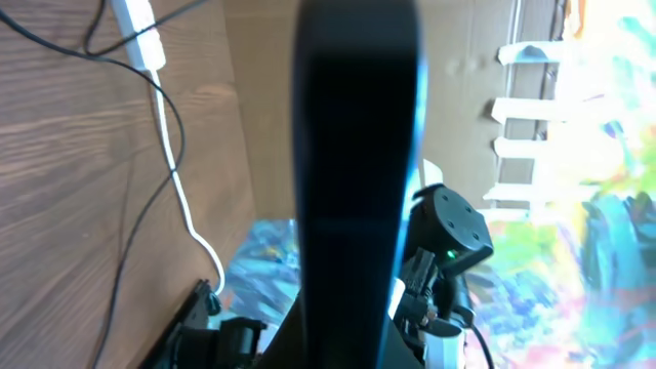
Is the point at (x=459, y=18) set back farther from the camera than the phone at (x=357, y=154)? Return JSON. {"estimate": true}
